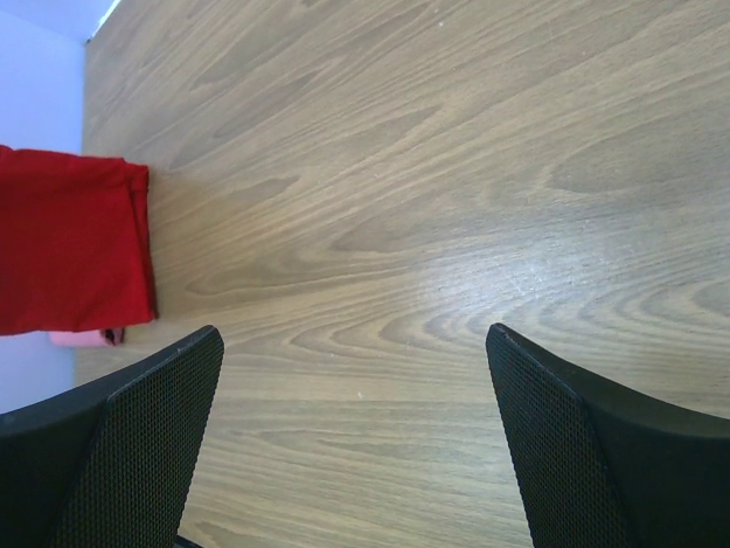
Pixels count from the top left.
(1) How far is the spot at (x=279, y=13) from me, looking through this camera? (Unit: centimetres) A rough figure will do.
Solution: 40 cm
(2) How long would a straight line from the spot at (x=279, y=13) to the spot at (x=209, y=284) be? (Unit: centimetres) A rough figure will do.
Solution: 26 cm
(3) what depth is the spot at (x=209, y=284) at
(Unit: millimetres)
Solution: 447 mm
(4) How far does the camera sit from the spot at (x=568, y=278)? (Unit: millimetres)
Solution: 224 mm
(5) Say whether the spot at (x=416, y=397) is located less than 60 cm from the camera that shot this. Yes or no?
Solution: yes
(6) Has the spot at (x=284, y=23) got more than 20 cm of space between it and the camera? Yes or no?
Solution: yes
